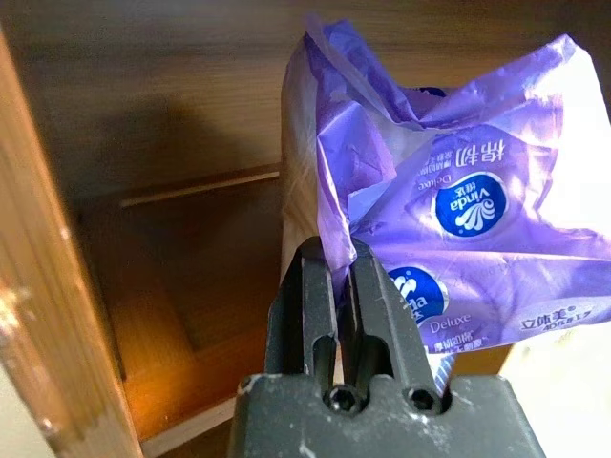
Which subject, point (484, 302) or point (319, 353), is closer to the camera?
point (319, 353)

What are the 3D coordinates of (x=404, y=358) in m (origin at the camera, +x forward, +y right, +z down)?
(0.068, 0.018, 0.023)

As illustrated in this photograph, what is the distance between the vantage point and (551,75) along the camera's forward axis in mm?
110

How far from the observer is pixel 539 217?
0.371ft

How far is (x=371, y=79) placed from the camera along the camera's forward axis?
111 millimetres

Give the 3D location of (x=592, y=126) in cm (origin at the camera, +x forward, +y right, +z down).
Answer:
(11.4, 8.8, -3.2)

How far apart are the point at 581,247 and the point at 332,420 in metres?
0.10

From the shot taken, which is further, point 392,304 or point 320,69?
point 320,69

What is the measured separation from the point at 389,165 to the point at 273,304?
0.176 ft

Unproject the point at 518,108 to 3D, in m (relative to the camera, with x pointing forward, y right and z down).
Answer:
(0.111, 0.063, -0.036)

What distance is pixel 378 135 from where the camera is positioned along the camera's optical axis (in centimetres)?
10.4

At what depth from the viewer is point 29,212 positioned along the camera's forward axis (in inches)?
2.54

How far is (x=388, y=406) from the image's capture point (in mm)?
58

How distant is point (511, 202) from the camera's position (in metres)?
0.12

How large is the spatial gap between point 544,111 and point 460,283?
2.25 inches

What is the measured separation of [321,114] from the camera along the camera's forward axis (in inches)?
4.08

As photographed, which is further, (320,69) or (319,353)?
(320,69)

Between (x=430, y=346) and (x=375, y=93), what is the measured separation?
0.08 m

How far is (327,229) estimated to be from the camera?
91 millimetres
